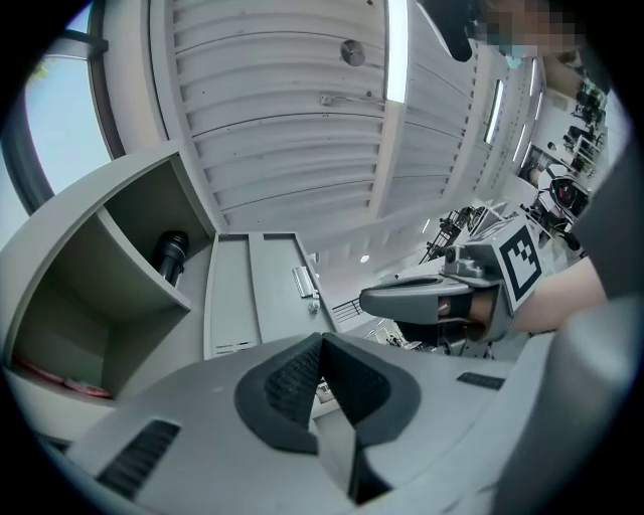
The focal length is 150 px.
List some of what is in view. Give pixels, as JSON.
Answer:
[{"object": "black bottle", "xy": [171, 256]}]

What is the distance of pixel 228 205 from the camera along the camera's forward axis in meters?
1.311

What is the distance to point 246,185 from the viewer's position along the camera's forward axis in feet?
4.100

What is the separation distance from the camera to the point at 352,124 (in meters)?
1.166

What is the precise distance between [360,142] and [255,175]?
43.16 inches

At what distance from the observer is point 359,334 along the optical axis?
6228 mm

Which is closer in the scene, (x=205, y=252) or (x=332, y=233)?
(x=205, y=252)

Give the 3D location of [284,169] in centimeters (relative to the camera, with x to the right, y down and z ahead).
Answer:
(-34.0, -79.3, 128.0)

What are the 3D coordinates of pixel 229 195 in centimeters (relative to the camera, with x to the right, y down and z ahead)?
(-85.3, -55.7, 125.0)

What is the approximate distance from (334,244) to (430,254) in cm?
777.9

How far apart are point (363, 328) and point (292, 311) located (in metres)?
7.160

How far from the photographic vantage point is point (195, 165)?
85.6cm

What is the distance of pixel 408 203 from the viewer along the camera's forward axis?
2.235 meters

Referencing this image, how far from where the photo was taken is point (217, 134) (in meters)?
0.862

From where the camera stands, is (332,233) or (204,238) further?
(332,233)

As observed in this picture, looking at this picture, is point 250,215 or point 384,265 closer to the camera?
point 250,215

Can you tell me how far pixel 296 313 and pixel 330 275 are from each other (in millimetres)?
6367

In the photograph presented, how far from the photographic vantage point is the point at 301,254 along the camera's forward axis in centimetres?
44.1
